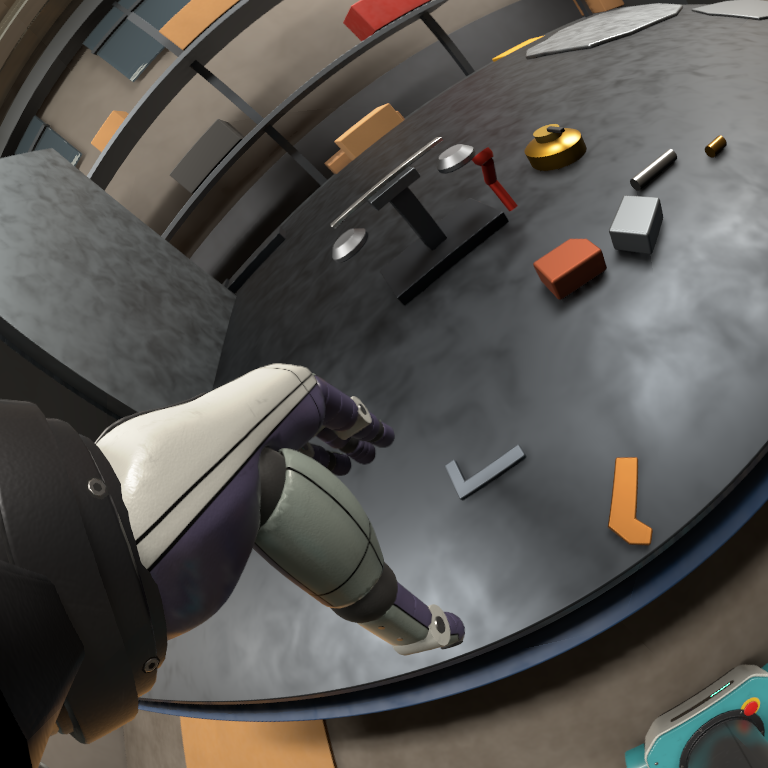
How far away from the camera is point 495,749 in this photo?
59.4 centimetres

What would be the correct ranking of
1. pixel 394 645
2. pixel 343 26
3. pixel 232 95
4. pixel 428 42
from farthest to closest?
pixel 428 42, pixel 343 26, pixel 232 95, pixel 394 645

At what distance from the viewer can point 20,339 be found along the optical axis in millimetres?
403

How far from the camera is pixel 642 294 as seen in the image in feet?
0.772

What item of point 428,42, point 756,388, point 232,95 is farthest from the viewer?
point 428,42

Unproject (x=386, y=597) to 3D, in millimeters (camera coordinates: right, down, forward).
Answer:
(1, 61, 89)

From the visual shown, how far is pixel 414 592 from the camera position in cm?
23.7

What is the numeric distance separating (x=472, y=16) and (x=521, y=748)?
4.685m

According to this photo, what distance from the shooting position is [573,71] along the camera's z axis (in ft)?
1.875

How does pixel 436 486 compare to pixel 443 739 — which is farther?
pixel 443 739

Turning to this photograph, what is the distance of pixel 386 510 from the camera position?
299 mm

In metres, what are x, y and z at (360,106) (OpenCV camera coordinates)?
(-0.201, -2.370, 2.364)

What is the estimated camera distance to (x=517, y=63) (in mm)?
909

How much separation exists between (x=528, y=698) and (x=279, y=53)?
13.377 feet

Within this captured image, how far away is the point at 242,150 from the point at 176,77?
0.755 m

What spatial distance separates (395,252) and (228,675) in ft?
2.157

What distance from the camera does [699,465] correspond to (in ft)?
0.502

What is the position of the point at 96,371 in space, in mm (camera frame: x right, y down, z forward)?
(-562, -24, 531)

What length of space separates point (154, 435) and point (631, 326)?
0.303 m

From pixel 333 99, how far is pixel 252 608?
11.086 ft

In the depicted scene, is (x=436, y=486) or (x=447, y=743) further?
(x=447, y=743)

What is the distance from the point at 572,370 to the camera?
0.825 feet

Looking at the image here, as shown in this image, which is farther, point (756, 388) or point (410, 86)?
point (410, 86)
